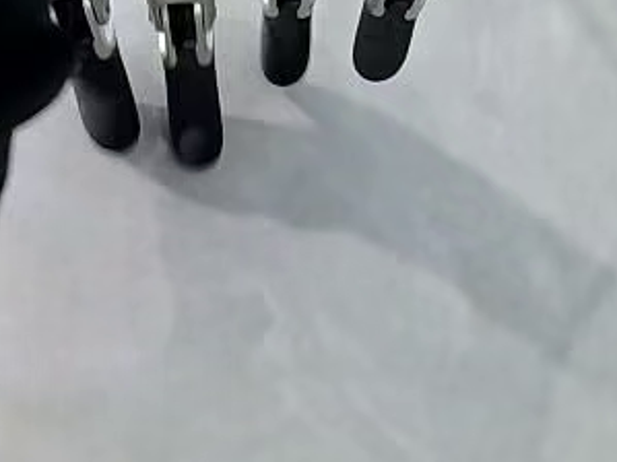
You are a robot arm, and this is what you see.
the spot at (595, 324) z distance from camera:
31 cm
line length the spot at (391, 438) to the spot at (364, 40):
15 cm
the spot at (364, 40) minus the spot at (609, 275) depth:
-15 cm
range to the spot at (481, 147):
25 cm
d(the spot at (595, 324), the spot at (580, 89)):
10 cm
